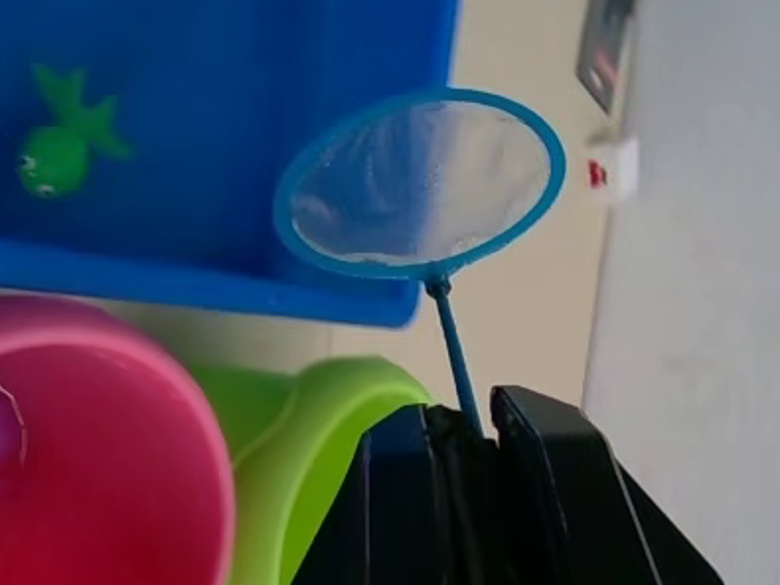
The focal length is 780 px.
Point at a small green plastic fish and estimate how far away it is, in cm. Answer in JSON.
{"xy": [56, 155], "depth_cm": 20.1}
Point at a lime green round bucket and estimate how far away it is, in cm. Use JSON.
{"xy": [293, 429], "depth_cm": 22.2}
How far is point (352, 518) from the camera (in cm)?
6.8
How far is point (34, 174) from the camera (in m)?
0.199
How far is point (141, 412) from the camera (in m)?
0.185
